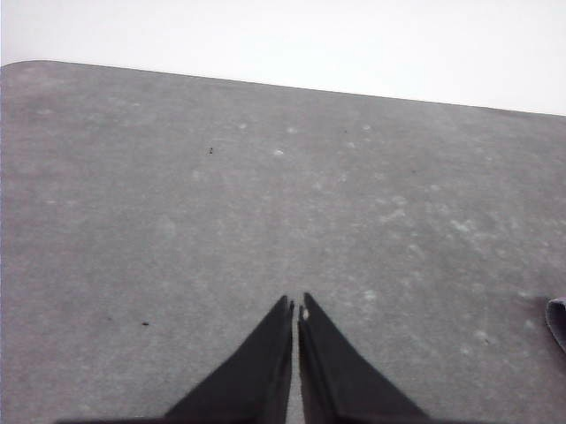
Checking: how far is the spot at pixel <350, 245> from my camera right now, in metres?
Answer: 0.344 metres
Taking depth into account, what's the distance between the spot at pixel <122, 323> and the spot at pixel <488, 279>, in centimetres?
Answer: 27.5 centimetres
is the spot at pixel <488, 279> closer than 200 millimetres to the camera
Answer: no
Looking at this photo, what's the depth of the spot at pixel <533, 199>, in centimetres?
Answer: 45.4 centimetres
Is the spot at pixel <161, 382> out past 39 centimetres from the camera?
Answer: no
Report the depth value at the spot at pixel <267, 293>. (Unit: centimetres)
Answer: 28.5 centimetres
